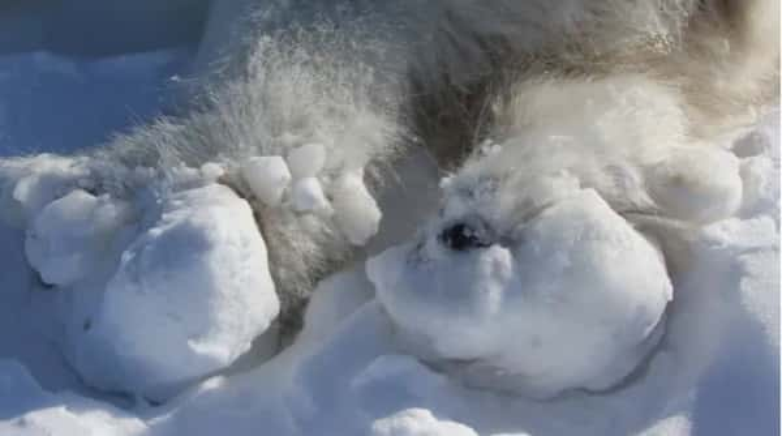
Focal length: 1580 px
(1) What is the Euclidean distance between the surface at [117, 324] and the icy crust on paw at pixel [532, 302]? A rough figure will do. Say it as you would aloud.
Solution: thirty-eight centimetres
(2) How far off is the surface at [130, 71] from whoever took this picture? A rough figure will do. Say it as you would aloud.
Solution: one hundred eighty-one centimetres
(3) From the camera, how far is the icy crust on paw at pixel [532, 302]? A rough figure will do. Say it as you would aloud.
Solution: one hundred forty-three centimetres
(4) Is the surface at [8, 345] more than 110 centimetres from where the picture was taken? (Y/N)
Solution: Y
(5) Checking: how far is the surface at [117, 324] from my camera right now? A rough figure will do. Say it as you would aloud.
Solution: one hundred forty-five centimetres
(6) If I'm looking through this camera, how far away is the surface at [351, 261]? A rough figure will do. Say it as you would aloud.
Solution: one hundred fifty-seven centimetres
